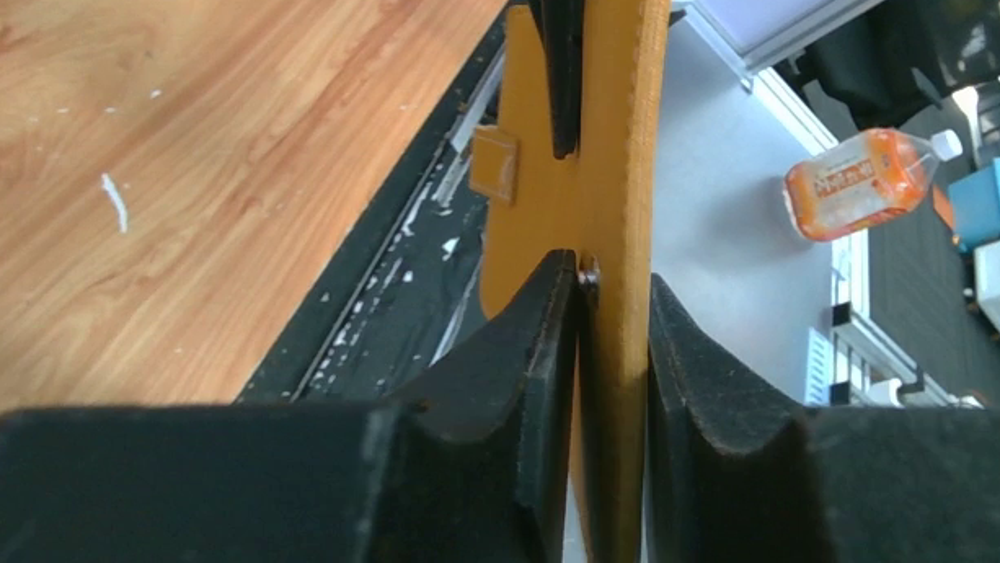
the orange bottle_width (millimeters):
102
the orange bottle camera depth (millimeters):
801
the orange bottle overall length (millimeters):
203
